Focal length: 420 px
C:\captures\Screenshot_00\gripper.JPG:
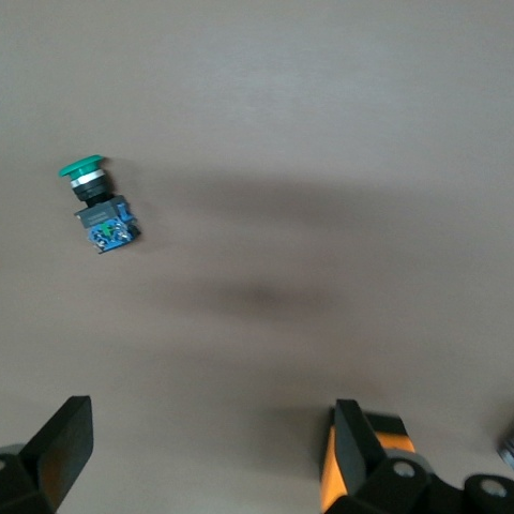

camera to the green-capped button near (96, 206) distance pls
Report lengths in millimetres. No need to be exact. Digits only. 345
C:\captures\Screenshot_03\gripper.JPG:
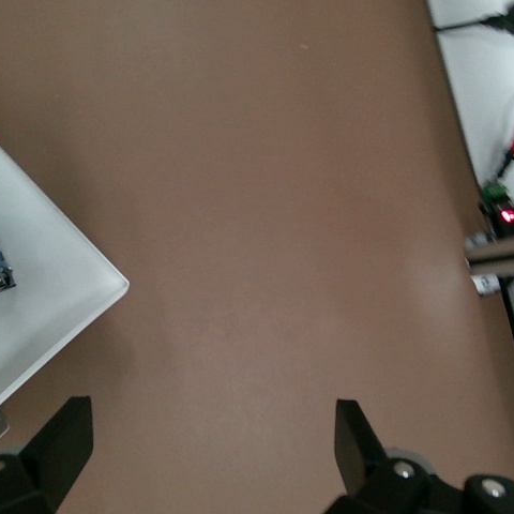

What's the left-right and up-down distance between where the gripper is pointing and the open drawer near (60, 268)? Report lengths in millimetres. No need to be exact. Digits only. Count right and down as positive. (-151, -27)
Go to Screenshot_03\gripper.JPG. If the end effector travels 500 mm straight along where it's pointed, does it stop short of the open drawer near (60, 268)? No
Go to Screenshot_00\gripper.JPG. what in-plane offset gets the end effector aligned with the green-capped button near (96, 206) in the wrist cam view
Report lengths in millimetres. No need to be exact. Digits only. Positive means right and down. (-111, -81)
